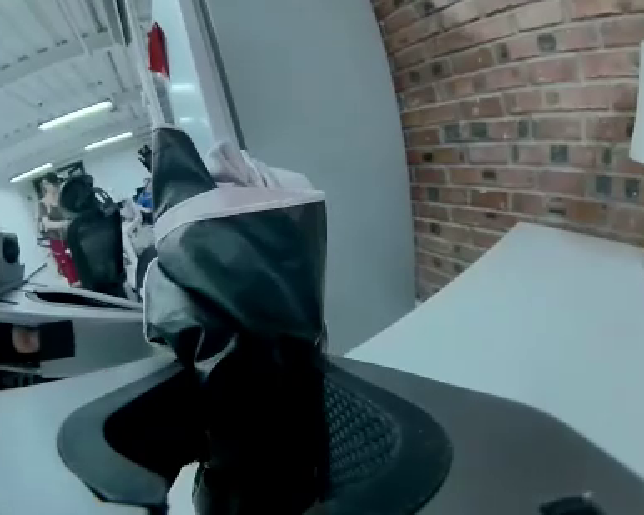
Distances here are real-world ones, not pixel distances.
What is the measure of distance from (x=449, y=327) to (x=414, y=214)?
585 millimetres

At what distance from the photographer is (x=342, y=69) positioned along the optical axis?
0.527m

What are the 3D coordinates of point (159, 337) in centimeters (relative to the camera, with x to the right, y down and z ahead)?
(-5.7, 3.0, 7.7)

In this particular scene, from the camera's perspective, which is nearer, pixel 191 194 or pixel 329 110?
pixel 191 194

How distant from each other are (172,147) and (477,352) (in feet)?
1.303

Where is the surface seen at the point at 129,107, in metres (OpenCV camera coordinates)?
(-2.822, -2.281, 2.686)

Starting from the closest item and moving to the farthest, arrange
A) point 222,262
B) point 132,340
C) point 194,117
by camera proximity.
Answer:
1. point 222,262
2. point 132,340
3. point 194,117

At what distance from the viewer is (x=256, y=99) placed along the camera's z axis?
1.409 feet

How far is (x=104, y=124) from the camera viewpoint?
2.565 m

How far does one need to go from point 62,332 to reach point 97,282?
3.291ft

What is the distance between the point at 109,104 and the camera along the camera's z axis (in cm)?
238.4

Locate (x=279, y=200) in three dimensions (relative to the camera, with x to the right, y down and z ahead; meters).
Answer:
(-0.015, -0.021, 0.089)

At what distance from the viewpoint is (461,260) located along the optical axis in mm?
803

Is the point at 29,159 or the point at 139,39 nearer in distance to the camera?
the point at 139,39

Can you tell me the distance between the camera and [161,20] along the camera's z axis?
0.374 m

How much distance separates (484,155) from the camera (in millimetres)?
606

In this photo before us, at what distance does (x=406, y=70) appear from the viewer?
647mm

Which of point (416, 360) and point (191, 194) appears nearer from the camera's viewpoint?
point (191, 194)

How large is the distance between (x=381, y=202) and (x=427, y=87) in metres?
0.361

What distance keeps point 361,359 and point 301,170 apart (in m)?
0.388

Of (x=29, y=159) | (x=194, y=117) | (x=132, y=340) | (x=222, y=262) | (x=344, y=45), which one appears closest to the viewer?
(x=222, y=262)

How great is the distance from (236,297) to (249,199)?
0.036 m

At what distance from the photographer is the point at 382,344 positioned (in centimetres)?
36.5
